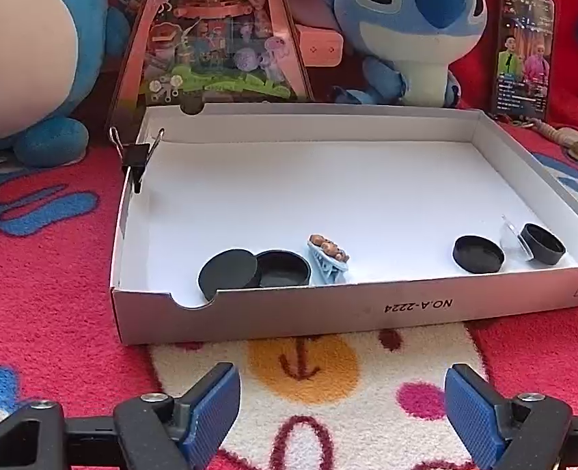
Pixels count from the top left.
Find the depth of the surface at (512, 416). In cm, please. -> approximately 9.6 cm
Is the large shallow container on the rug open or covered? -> It is open, with nothing covering its top.
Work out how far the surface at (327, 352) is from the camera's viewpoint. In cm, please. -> approximately 24.1 cm
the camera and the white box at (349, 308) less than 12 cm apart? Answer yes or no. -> no
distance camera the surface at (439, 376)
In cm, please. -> approximately 23.3 cm
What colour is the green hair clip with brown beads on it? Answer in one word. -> Blue
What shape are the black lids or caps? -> Round, like short discs
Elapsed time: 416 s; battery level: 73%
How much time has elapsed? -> The elapsed time is 416 s.
